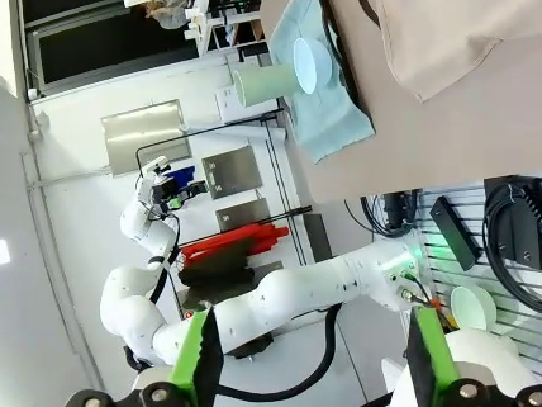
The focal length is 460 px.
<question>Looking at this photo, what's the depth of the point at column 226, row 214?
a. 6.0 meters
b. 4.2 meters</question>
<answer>b</answer>
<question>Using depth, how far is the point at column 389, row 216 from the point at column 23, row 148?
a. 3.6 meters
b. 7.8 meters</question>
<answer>a</answer>
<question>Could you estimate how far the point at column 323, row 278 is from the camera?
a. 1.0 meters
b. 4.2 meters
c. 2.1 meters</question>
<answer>a</answer>
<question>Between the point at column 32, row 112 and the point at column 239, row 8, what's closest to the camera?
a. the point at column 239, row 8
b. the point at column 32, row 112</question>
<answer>a</answer>
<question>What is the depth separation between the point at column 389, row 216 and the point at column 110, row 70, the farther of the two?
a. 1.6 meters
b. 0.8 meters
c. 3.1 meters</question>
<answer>c</answer>
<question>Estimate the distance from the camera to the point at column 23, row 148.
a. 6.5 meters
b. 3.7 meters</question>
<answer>b</answer>
